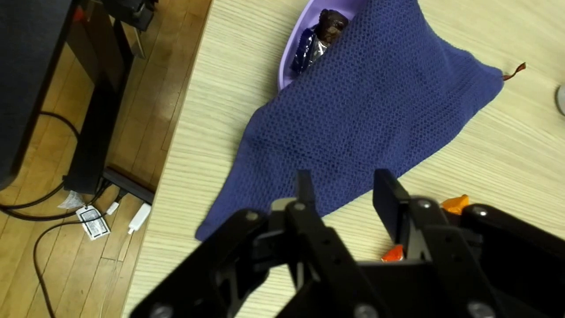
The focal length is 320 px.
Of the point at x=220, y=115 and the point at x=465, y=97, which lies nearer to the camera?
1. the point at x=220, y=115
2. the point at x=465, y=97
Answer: 1
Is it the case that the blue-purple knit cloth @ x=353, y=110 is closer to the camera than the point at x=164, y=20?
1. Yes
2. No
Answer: 1
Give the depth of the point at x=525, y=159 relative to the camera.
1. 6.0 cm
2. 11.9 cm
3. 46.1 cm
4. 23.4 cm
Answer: 3
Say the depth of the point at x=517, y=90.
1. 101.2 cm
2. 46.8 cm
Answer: 2
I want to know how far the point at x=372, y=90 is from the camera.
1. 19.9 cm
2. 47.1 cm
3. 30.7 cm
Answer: 3
